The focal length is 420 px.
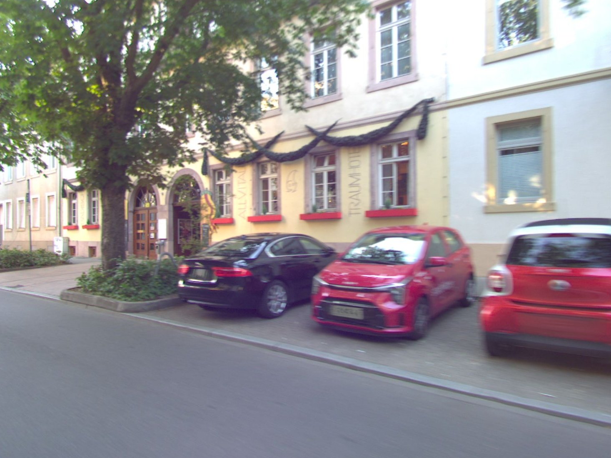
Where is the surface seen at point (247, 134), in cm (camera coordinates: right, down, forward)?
(-105, -166, 749)

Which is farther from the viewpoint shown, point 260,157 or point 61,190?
point 61,190

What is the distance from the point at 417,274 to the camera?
566cm

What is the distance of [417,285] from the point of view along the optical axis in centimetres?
550

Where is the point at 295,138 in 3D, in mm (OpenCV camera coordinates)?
(-329, -2908, 13757)

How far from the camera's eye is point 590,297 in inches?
164

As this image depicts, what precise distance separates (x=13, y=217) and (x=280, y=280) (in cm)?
3038

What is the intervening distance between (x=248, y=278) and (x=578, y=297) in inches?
168

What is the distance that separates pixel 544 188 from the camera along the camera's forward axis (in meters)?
9.61

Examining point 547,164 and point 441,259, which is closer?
point 441,259

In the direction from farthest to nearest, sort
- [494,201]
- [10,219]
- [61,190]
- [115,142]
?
[10,219]
[61,190]
[494,201]
[115,142]

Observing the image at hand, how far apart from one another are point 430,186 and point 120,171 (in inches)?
300

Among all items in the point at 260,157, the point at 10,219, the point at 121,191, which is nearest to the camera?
the point at 121,191

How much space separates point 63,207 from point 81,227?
8.76 feet

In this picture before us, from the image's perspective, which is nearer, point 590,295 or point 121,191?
point 590,295

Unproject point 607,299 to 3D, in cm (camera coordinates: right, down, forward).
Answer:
(291, 66, 409)

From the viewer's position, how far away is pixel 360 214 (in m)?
12.3

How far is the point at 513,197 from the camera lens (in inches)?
394

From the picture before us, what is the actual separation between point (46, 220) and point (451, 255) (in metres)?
26.8

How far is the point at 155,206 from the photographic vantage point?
19.2 metres

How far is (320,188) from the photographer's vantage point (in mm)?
13971

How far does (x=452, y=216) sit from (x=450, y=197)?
48cm

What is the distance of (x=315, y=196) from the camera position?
537 inches
